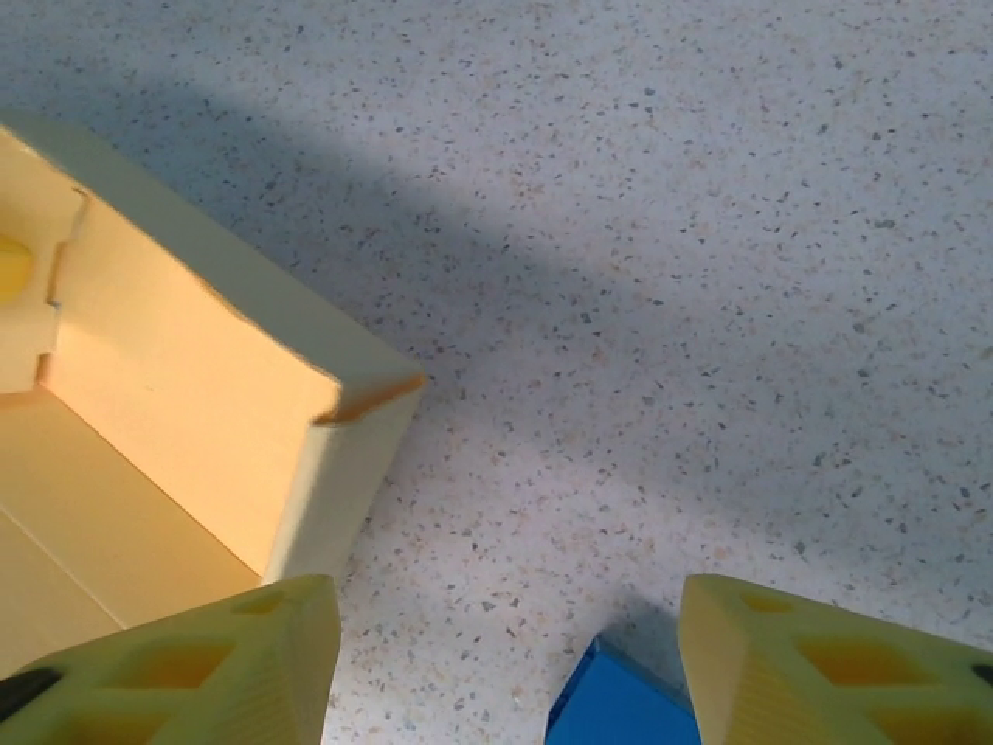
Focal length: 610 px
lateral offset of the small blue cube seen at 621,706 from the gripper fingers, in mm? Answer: 34 millimetres to the right
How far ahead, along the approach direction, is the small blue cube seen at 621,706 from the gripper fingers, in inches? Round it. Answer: 2 inches
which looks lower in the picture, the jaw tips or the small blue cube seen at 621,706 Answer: the small blue cube seen at 621,706
